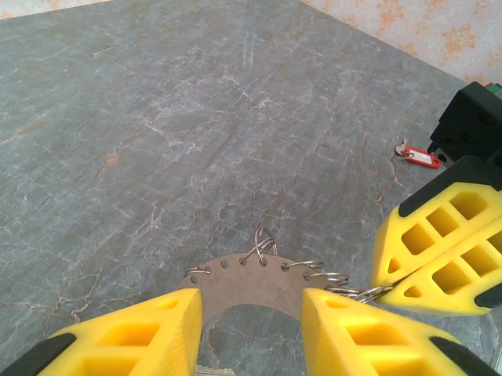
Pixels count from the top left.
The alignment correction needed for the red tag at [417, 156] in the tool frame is 204 mm right and 56 mm down.
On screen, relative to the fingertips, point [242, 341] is lower.
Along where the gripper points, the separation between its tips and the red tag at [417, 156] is 291 mm.
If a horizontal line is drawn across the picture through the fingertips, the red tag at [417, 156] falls above it.
